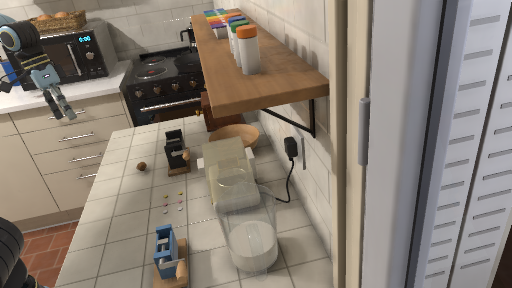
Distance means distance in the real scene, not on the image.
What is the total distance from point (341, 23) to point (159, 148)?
94.8cm

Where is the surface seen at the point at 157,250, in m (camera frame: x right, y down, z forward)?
(-0.200, 0.217, 0.695)

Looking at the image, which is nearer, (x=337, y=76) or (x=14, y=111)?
(x=337, y=76)

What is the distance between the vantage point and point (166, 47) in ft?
8.072

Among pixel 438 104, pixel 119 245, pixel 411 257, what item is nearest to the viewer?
pixel 438 104

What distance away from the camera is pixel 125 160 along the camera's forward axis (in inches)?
46.22

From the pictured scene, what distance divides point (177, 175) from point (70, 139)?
126.9cm

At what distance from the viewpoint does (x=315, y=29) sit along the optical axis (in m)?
0.525

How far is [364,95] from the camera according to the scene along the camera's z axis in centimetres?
37.8

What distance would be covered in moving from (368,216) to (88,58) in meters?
2.019

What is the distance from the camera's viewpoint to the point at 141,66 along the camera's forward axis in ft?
7.323

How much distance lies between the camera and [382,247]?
0.370m

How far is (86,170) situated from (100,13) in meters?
1.044

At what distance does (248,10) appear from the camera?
107.1 cm

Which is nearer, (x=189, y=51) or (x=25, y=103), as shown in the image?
(x=25, y=103)

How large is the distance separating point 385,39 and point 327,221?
18.54 inches

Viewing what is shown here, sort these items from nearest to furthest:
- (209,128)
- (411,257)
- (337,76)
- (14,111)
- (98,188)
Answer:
1. (411,257)
2. (337,76)
3. (98,188)
4. (209,128)
5. (14,111)

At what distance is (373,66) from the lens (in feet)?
1.009

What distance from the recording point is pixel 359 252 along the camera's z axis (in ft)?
1.637

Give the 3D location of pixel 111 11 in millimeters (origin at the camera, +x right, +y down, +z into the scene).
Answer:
(-965, -885, 2284)

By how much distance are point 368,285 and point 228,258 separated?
372 millimetres

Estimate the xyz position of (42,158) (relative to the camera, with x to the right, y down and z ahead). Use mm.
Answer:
(-1286, 87, 2058)
